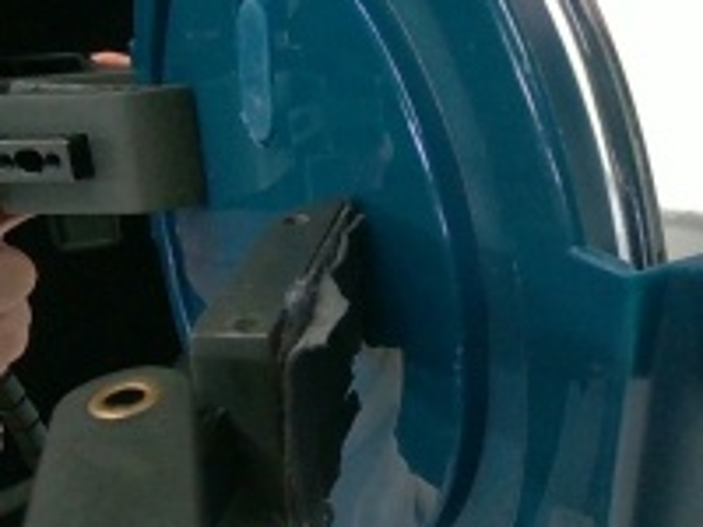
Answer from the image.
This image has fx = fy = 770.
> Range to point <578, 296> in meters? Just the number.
0.069
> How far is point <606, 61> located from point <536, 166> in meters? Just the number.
0.015
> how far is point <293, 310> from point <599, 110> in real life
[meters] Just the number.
0.036
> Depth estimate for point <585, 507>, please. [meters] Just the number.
0.075
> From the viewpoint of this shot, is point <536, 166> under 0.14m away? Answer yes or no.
yes
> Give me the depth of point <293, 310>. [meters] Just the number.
0.076
